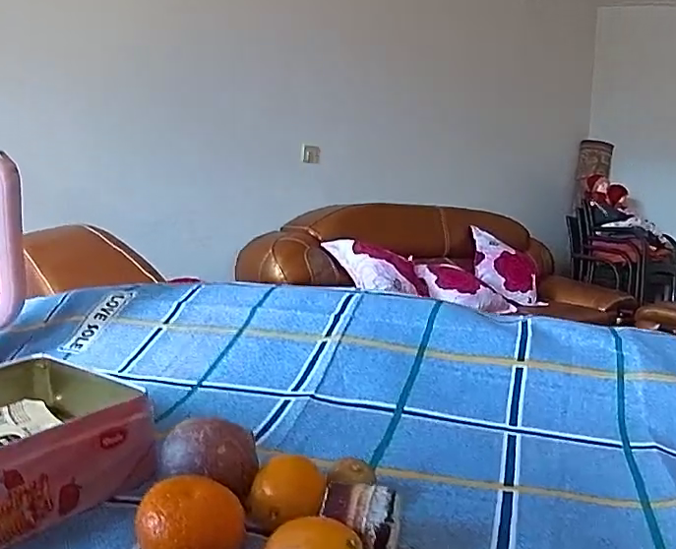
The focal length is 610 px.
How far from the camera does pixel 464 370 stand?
446mm

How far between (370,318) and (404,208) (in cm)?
270.9

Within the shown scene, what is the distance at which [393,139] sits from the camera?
3.33m

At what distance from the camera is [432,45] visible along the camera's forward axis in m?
3.43

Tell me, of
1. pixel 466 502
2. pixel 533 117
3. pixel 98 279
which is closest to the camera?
pixel 466 502

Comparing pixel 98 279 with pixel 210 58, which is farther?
pixel 210 58

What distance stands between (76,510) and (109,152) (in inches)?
94.21

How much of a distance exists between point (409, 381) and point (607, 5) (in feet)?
16.25

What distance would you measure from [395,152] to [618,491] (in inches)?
124.41

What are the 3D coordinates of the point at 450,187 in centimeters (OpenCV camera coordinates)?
(65.8, -54.5, 362.2)

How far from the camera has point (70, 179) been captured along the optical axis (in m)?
2.33

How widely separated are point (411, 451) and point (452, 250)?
2887 millimetres

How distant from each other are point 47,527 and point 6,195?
330 mm

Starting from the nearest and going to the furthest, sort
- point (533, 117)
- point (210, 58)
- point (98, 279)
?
point (98, 279) < point (210, 58) < point (533, 117)

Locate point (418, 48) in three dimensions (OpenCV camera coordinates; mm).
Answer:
(421, -1349, 3362)

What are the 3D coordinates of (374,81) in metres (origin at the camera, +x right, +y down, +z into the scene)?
(0.170, -1.074, 3.207)

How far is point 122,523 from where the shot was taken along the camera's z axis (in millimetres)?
262

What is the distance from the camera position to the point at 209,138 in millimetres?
2691

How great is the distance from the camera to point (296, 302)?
543 mm

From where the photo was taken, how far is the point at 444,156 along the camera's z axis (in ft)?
11.73

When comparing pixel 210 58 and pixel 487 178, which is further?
pixel 487 178

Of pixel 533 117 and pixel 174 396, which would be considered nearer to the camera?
pixel 174 396

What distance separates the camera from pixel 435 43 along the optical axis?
3431 millimetres
